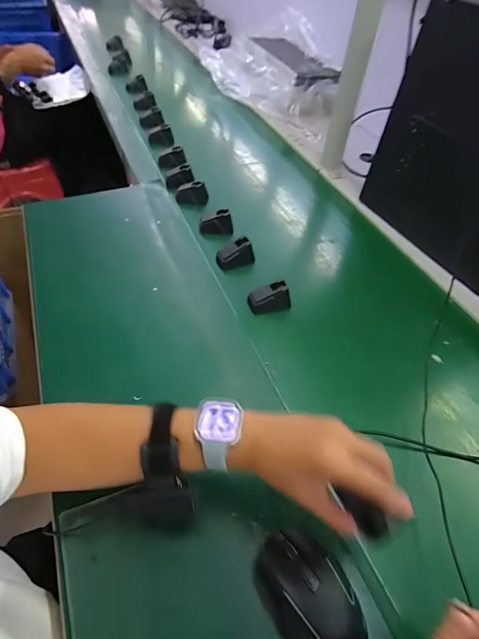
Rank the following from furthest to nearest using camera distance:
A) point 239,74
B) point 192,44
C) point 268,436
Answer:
point 192,44 → point 239,74 → point 268,436

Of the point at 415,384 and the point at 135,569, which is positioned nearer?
the point at 135,569

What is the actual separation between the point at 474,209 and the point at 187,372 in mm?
702

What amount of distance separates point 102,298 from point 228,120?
3.335 ft

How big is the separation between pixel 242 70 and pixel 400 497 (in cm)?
144.1

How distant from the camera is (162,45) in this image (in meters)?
1.767

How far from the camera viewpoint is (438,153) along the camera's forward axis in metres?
0.826

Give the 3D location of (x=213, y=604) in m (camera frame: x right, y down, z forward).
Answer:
(-0.038, 0.409, 0.478)

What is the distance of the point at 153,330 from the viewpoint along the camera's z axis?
682 mm

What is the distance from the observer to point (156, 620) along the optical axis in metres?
0.463

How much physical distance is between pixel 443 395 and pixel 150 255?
56.6 cm

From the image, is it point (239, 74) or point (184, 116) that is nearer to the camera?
point (239, 74)

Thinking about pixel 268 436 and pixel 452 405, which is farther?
pixel 452 405

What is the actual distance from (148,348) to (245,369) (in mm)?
185

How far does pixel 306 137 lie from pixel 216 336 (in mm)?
730

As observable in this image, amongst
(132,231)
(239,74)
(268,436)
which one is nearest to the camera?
(268,436)

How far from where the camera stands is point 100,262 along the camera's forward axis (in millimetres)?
704

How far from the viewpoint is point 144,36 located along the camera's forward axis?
191.6 centimetres

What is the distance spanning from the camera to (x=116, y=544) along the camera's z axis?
0.549 meters

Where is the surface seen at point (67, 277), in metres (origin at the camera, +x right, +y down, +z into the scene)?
(-0.313, -0.068, 0.679)

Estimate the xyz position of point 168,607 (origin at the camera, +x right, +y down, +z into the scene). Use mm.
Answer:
(-102, 414, 477)

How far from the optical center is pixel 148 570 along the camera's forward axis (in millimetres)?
523

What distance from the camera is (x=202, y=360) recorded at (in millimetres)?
683
